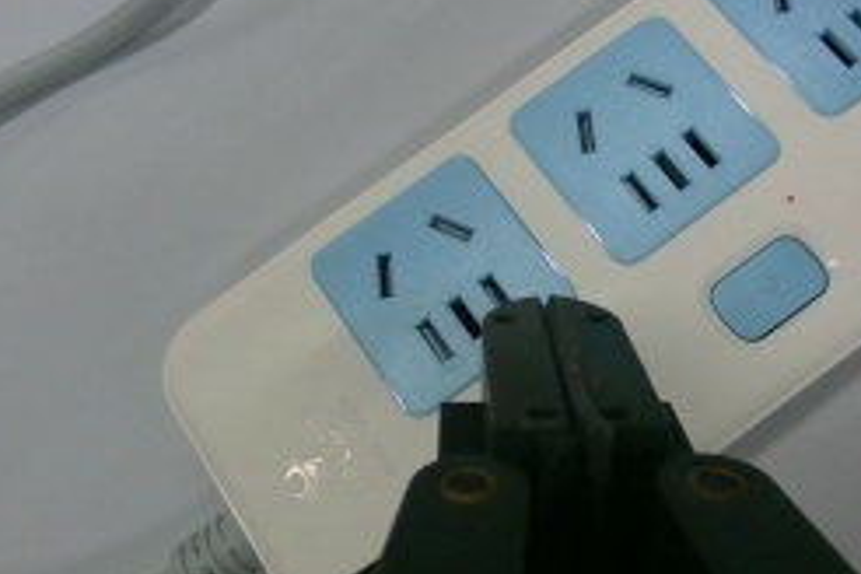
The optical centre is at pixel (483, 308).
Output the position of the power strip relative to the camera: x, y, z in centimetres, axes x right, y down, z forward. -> (4.7, -2.6, 12.6)
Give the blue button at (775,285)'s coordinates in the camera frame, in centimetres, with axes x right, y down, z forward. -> (4.7, -0.4, 12.2)
